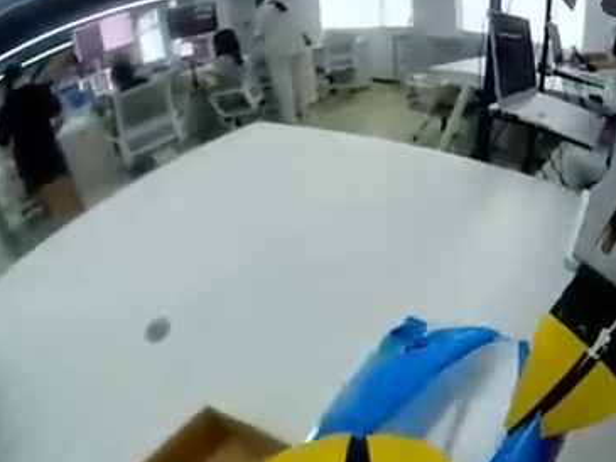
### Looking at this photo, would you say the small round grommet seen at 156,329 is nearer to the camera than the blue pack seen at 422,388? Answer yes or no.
No.

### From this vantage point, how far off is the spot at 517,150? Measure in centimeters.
About 204.6 cm.

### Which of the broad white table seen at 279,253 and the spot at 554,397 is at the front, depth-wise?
The spot at 554,397.

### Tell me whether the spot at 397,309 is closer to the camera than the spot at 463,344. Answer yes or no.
No.

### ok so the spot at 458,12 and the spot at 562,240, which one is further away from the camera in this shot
The spot at 458,12.

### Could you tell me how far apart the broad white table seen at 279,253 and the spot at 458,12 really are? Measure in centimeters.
About 461.9 cm.

